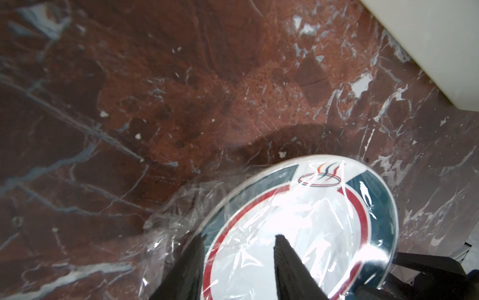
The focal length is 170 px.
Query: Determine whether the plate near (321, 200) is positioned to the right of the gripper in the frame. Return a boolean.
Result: true
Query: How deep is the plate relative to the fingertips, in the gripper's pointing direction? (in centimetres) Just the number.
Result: 3.3
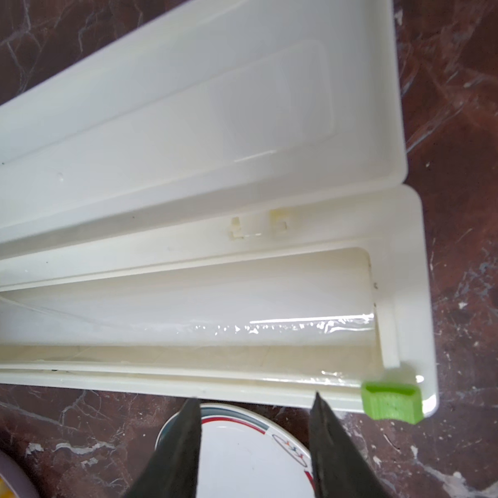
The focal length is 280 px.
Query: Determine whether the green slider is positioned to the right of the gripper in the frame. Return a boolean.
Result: true
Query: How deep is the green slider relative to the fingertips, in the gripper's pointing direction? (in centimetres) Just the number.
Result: 1.4
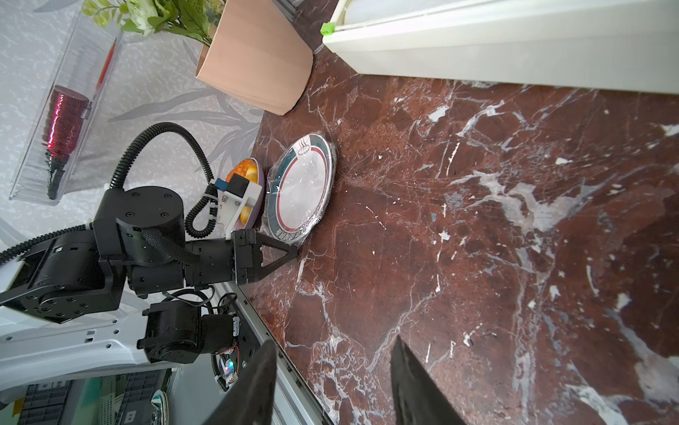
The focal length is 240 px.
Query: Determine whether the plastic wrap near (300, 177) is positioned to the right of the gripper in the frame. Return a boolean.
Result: false
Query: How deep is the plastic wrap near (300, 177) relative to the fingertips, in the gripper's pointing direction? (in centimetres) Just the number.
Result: 35.0
